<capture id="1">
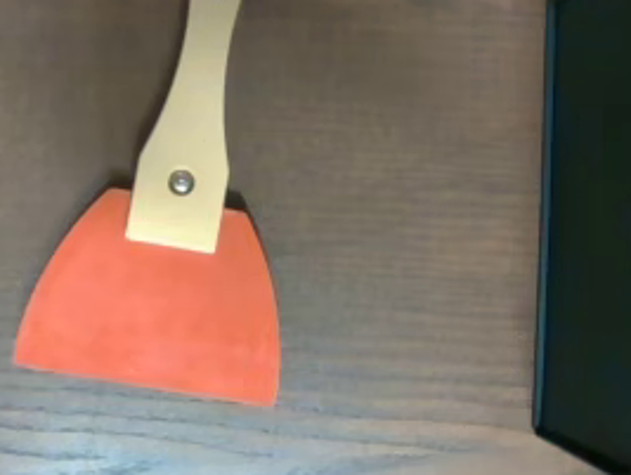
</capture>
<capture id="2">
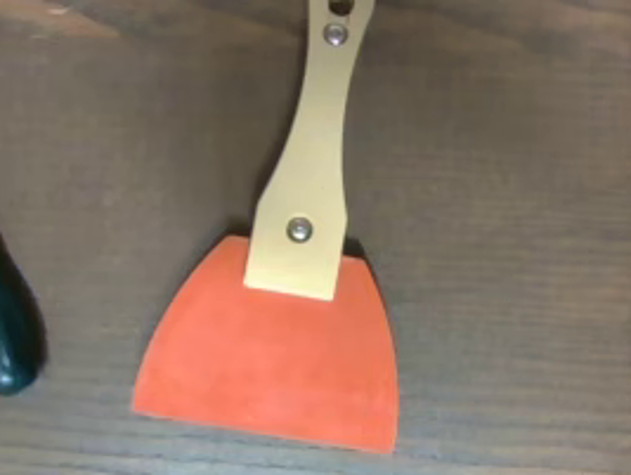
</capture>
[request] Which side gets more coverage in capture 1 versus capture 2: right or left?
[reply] right
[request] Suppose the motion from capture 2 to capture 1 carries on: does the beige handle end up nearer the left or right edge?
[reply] left
